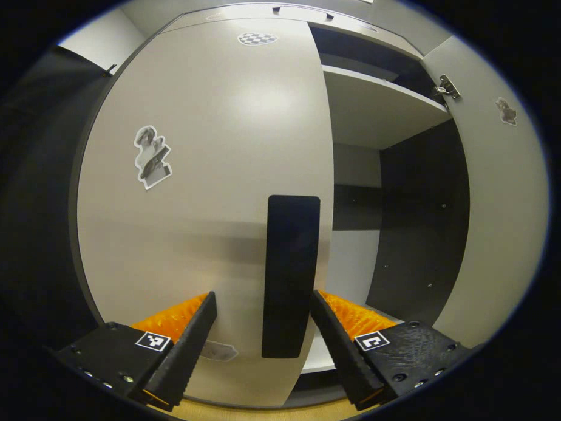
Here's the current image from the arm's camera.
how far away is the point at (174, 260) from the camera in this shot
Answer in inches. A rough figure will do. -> 5 in
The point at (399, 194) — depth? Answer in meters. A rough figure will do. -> 0.37 m
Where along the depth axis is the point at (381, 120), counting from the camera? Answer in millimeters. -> 266 mm
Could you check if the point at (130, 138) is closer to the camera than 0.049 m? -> No
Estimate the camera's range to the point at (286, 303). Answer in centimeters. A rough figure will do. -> 11 cm
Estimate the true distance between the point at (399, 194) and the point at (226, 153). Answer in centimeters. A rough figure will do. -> 38 cm
